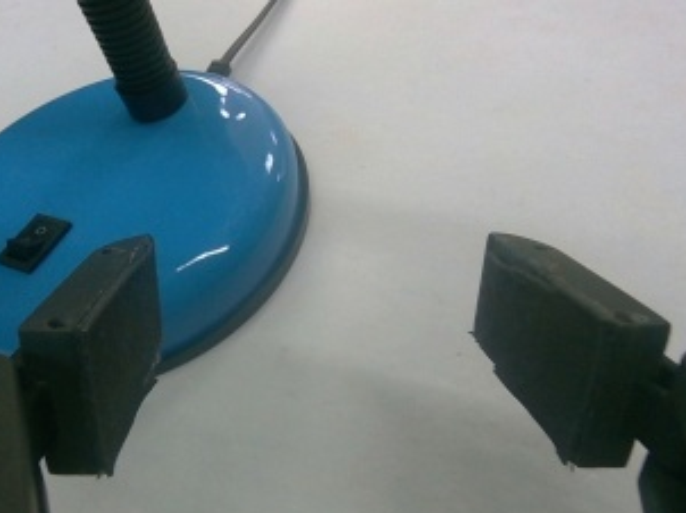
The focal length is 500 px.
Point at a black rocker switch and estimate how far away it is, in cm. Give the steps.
Pixel: (28, 248)
Opposite edges: (9, 266), (57, 218)
Size in pixels = √((57 - 9)² + (266 - 218)²) = 68 px
True size ≈ 2.1 cm
Distance from the camera = focal length × true size / size in pixels = 500 × 2.1 / 68 = 15.4 cm
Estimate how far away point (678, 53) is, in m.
0.200
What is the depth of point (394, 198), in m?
0.176
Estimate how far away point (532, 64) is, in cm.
21.1
